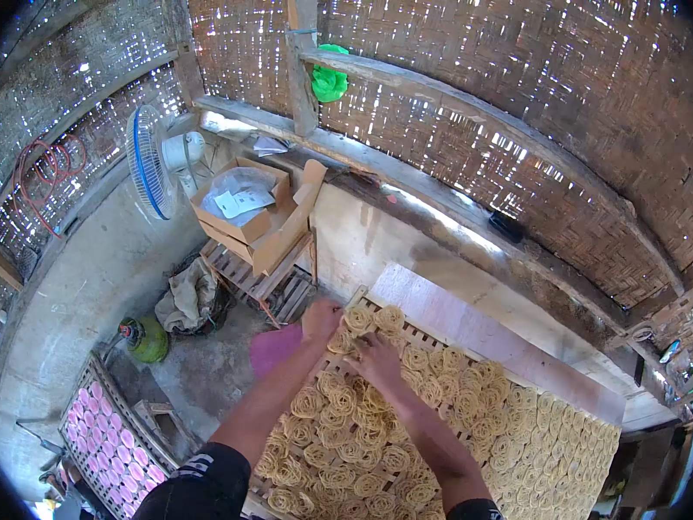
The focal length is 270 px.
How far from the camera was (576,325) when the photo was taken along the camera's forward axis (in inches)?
23.72

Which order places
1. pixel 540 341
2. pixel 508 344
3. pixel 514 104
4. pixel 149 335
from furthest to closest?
pixel 149 335 → pixel 540 341 → pixel 508 344 → pixel 514 104

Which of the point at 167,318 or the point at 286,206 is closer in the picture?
the point at 286,206

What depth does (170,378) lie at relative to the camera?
3.461 feet

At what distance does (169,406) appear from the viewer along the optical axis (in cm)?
95.3

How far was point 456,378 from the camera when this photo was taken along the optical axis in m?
0.548

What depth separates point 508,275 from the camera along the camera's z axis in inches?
27.15

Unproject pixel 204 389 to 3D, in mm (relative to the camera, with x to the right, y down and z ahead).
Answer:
(-706, 640, 1068)

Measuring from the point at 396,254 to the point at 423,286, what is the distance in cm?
19.5

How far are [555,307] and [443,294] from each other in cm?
40.6

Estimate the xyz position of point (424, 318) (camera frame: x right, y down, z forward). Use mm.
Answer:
(202, 152, 661)

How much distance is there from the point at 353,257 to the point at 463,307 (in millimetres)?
498

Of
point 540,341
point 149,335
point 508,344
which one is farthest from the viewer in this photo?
point 149,335

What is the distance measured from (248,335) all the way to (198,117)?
107.1 centimetres

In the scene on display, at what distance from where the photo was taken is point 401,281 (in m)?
0.711

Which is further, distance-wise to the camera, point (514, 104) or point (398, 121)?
point (398, 121)

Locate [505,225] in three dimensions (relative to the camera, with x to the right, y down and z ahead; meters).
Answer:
(0.439, -0.095, 0.635)

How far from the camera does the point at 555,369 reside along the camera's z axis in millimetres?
565

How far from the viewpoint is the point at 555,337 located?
668 mm

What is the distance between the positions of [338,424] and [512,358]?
1.617 ft

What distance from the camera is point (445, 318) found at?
66.4 centimetres

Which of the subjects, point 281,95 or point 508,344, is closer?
point 508,344

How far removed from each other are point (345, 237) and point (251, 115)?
0.578 m
